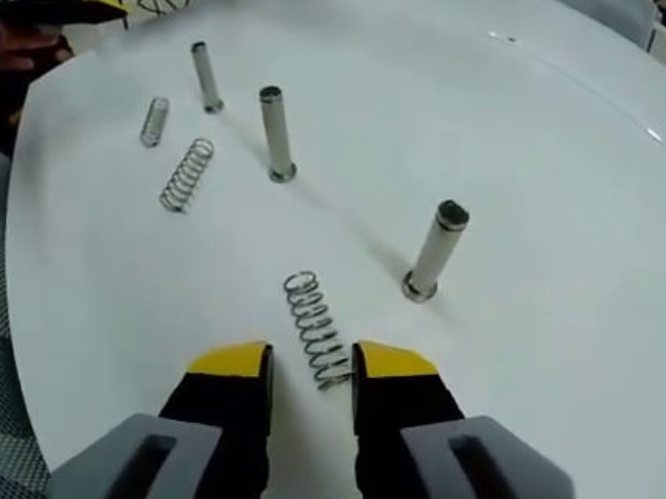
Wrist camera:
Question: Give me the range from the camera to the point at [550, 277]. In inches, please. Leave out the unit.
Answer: 6.0

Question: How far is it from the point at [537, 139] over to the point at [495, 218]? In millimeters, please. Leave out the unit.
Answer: 103

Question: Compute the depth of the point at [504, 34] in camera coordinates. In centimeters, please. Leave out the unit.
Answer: 34.2

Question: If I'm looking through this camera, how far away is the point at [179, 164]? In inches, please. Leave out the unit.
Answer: 7.9

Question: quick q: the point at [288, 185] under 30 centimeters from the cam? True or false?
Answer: True

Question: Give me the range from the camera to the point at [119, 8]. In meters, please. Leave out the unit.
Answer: 0.181

